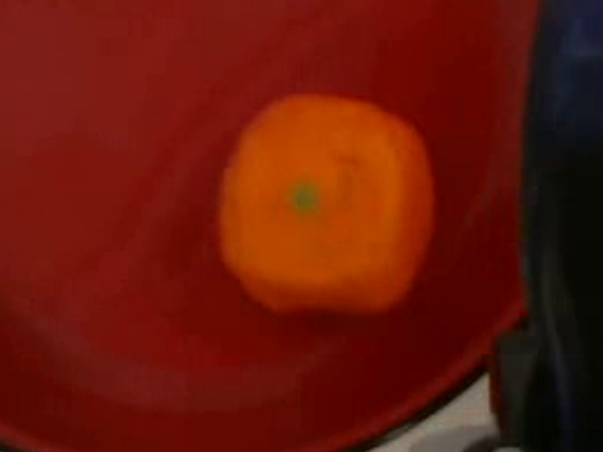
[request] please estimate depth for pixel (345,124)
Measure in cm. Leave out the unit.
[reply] 37.7
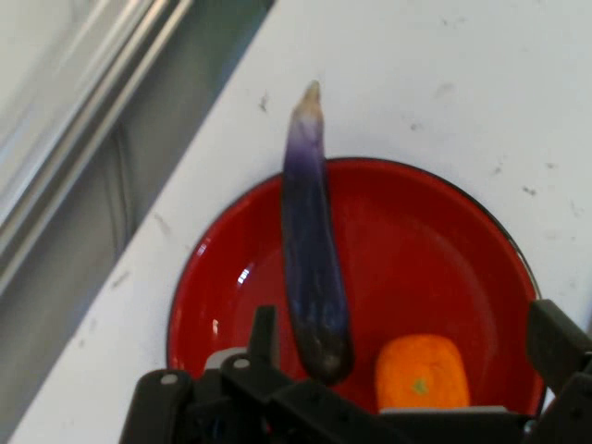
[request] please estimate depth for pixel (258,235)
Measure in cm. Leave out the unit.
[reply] 41.2
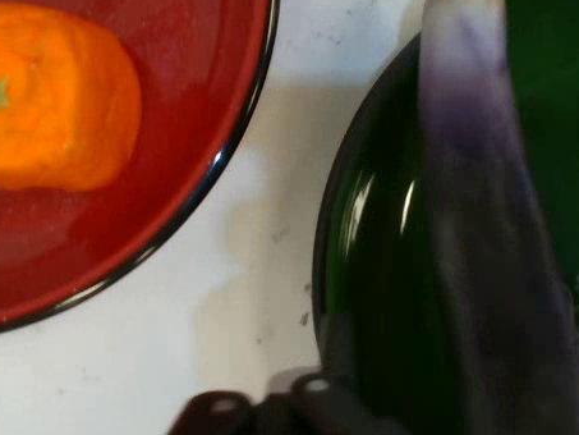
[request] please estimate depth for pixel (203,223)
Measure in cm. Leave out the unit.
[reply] 29.0
